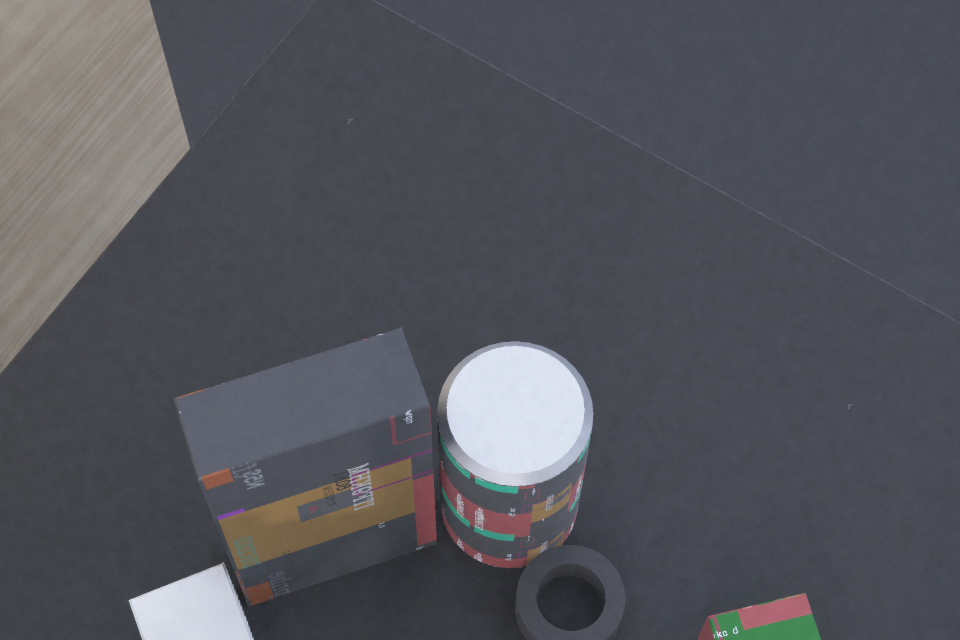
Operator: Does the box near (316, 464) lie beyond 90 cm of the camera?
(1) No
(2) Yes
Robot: 1
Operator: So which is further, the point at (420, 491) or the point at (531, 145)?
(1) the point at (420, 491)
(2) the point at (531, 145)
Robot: 2
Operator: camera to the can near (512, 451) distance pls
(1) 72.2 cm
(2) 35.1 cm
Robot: 1
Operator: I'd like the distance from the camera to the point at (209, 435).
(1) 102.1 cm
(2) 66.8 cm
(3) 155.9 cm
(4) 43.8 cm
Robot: 2
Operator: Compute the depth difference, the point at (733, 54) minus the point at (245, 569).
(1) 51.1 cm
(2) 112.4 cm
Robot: 2
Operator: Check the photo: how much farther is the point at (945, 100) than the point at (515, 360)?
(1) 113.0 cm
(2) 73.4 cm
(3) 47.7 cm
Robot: 1
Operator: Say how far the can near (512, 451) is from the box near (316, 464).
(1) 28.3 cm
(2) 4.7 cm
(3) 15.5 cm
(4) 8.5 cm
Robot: 4
